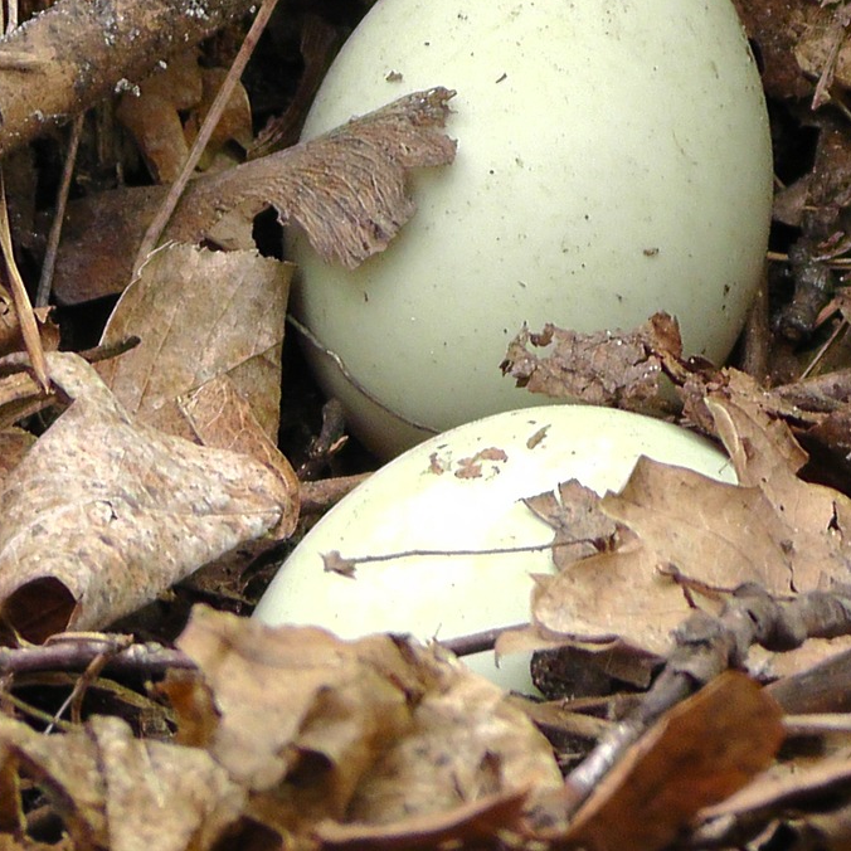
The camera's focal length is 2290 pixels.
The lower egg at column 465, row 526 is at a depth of 19.6cm.
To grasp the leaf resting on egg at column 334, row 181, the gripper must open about 1.3cm.
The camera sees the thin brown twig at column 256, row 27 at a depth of 24.2cm.
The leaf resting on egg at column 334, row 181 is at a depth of 23.2cm.
